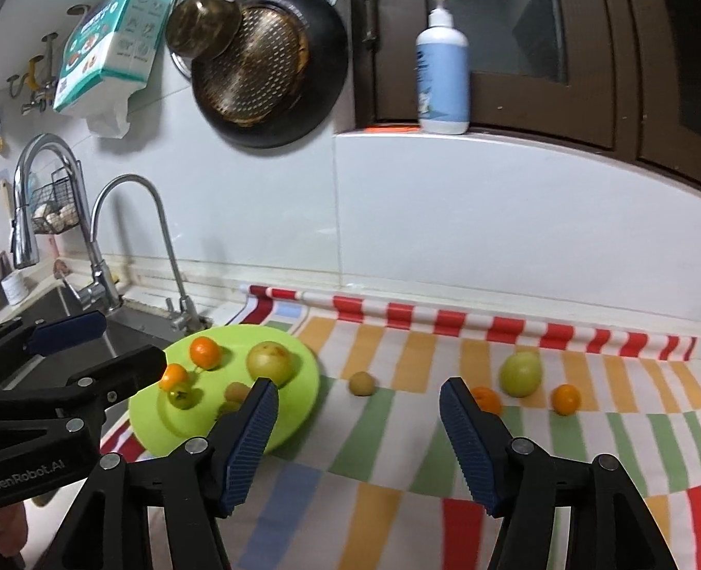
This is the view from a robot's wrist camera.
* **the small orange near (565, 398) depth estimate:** 25 cm
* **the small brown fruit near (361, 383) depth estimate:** 31 cm
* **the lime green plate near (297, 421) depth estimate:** 27 cm
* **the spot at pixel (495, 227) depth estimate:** 34 cm
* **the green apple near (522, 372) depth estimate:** 28 cm
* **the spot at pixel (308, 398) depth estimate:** 29 cm
